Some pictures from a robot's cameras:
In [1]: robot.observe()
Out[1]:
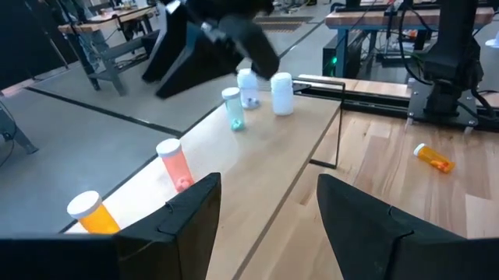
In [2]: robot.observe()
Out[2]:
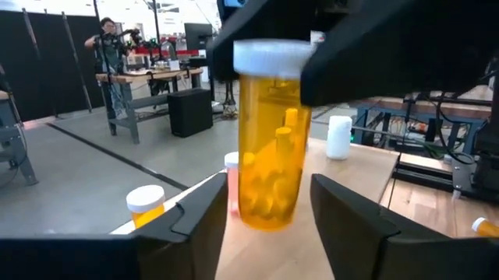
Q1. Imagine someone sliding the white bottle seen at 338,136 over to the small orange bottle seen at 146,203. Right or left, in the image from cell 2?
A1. left

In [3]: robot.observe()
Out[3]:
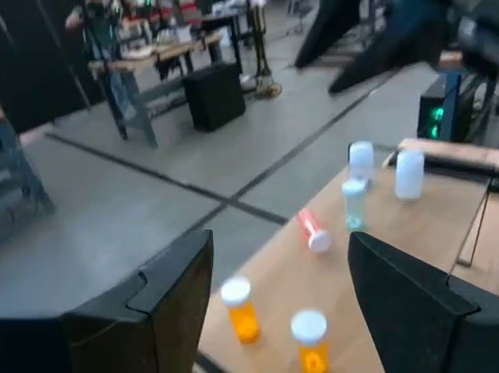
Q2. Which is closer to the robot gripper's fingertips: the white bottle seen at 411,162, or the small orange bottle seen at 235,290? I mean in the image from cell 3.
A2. the small orange bottle

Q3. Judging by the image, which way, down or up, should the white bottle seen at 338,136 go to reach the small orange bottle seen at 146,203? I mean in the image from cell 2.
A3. down

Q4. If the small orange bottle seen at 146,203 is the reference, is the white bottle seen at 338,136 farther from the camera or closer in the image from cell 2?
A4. farther

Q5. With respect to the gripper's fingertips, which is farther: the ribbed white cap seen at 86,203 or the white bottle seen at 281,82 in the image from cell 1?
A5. the white bottle

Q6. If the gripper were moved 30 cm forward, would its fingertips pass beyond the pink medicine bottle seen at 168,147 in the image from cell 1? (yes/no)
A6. yes

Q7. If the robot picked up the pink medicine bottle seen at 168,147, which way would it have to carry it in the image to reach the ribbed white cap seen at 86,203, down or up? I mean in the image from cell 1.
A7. down

